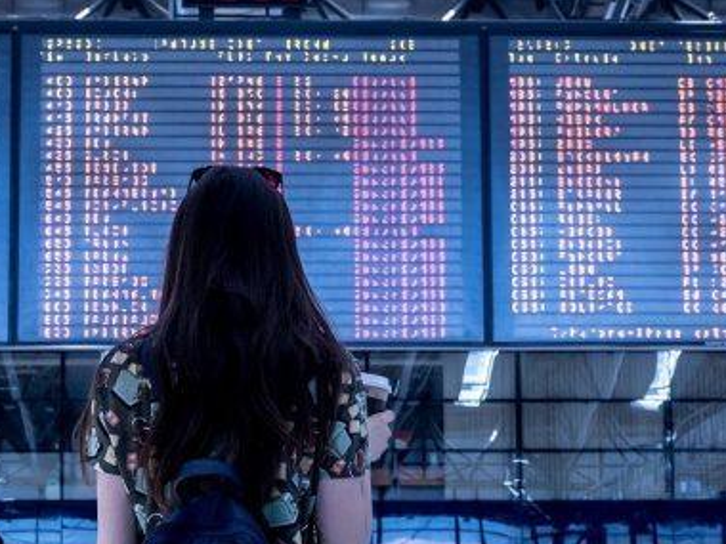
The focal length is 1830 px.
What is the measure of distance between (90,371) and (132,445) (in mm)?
16690

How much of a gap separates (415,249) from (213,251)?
18.3 ft

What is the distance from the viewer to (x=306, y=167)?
8023 millimetres

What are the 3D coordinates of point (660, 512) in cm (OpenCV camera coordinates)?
(258, 210, 1615)

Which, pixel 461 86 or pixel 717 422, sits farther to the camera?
pixel 717 422

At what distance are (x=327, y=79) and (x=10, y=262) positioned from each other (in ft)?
5.32

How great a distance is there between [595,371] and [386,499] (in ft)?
13.3

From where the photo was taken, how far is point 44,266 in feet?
25.6

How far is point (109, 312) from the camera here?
25.5 ft

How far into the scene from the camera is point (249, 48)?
8.15 metres

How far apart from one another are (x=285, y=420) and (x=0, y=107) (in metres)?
5.91

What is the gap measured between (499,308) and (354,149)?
945 mm

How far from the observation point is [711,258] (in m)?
8.11

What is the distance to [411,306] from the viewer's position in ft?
26.0

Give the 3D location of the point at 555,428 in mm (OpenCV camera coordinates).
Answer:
(1978, 1618, 19051)

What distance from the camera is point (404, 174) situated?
8057 millimetres

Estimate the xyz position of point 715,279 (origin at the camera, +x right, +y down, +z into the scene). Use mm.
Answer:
(1532, 33, 8078)

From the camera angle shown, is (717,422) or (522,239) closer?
(522,239)

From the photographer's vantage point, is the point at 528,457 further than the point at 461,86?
Yes

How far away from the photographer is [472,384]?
61.9 feet

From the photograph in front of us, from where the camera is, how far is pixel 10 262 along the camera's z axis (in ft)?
25.6
